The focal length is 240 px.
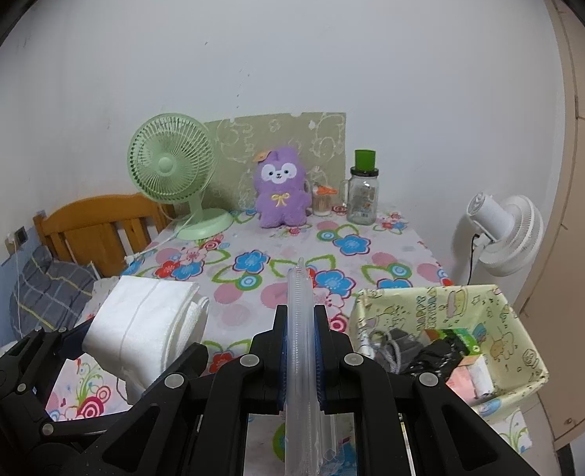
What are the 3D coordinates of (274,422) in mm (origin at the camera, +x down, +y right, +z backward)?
(199, -22, -207)

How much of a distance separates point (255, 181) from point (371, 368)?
2.011 feet

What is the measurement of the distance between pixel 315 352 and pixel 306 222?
562 millimetres

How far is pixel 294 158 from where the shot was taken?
25.15 inches

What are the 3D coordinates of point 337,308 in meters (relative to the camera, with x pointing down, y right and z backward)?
(0.108, 0.070, -0.359)

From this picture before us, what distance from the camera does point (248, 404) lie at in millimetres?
62

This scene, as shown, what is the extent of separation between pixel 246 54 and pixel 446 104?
60.9 centimetres

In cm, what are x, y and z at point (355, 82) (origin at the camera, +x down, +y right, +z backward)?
(-44.0, 17.2, -56.4)

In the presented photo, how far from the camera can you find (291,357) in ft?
0.281

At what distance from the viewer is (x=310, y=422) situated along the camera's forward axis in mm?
65

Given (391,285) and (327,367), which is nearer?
(327,367)

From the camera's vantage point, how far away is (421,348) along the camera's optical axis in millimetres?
215

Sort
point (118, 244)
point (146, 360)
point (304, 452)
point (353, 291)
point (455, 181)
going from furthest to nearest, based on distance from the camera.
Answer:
point (118, 244) > point (455, 181) > point (353, 291) > point (146, 360) > point (304, 452)

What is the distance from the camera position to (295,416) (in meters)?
0.067

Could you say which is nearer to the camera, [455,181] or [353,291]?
[353,291]

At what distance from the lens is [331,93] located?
586 millimetres

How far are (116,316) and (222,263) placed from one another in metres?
0.382

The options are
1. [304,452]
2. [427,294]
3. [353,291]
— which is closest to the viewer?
[304,452]

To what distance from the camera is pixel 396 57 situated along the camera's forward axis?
1.673 feet

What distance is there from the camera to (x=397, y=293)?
0.791 feet

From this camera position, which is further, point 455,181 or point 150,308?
point 455,181

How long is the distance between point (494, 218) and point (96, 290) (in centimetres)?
127.5

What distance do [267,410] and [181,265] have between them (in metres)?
0.495
